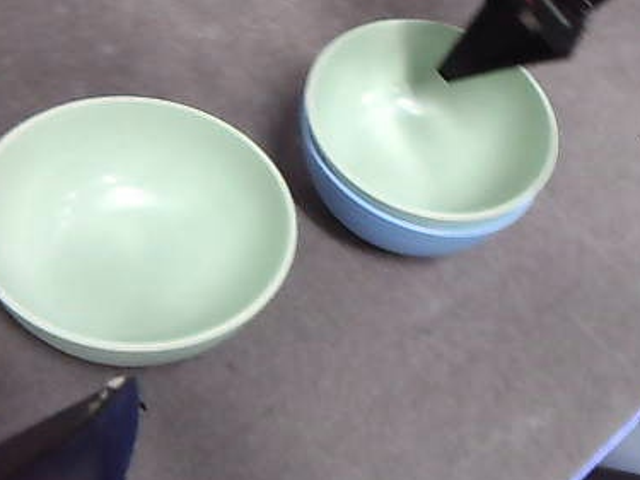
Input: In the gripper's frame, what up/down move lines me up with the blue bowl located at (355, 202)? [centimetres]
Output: down 4.4
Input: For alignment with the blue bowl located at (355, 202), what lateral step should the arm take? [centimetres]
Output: left 2.3
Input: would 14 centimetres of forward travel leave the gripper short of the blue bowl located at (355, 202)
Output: Yes
